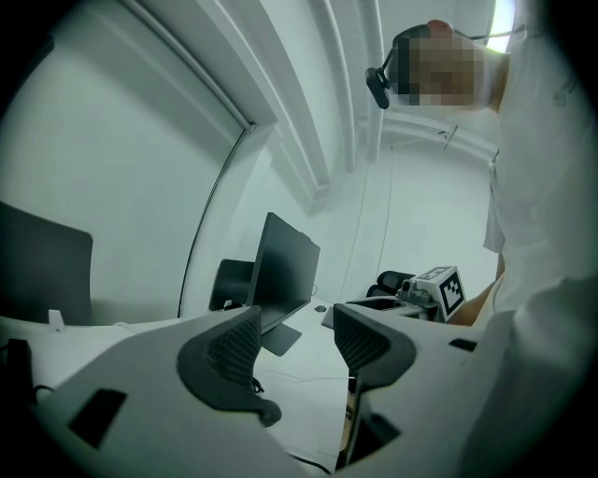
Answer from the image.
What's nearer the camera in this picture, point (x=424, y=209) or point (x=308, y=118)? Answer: point (x=308, y=118)
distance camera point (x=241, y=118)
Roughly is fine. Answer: 0.63 m
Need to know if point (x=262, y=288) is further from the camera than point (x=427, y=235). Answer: no
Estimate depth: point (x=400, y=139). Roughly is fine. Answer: 1.45 m
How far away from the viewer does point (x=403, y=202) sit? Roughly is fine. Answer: 1.32 m
